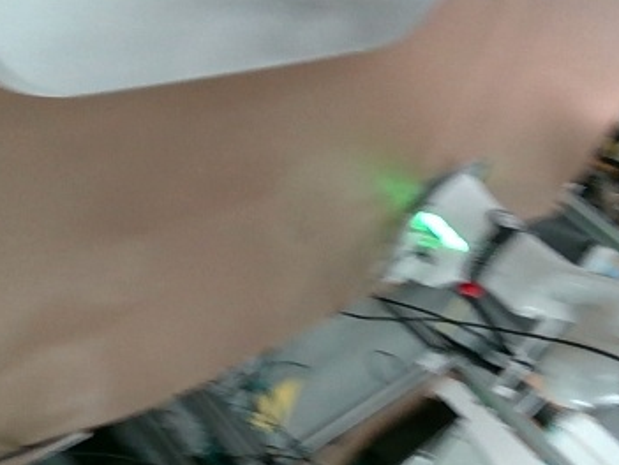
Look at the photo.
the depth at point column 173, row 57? About 35.7 cm.
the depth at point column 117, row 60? About 33.6 cm.
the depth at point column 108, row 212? About 63.0 cm.
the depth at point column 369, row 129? About 84.6 cm.
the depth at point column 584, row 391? About 90.4 cm.
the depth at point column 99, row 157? About 58.1 cm.
